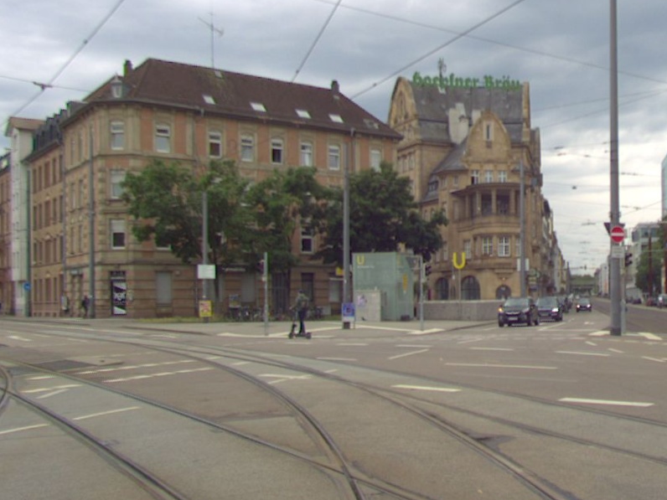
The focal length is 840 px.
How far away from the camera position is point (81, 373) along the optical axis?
64.0 feet

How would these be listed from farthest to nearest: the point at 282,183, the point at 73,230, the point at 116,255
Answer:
the point at 73,230, the point at 116,255, the point at 282,183

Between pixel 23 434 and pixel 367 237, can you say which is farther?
pixel 367 237

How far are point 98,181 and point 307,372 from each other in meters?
49.2

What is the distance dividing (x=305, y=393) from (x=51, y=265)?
67.0 metres

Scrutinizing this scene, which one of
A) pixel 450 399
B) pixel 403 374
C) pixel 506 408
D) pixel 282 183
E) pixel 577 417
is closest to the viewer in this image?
pixel 577 417

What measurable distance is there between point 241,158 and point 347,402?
5889 cm

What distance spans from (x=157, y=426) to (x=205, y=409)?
5.51ft

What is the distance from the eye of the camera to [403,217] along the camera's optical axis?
6250 centimetres

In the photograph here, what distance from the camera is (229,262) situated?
58.2 metres

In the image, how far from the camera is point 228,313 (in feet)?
185

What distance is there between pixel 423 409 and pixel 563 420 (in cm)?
230

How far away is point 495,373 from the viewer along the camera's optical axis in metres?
16.0

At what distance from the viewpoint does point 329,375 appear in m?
17.5

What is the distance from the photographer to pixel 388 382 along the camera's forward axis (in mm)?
15412

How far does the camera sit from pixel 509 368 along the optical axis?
56.5 feet

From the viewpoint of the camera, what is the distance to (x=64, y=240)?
240ft

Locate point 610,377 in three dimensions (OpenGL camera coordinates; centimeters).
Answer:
(499, -223, -1444)

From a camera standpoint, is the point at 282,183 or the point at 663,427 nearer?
the point at 663,427

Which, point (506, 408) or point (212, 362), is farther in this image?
point (212, 362)

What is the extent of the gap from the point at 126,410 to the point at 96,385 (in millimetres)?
4364

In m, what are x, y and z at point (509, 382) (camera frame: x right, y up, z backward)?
(3.13, -2.30, -14.56)

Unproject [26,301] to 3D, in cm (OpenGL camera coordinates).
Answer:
(-2698, -466, -8130)
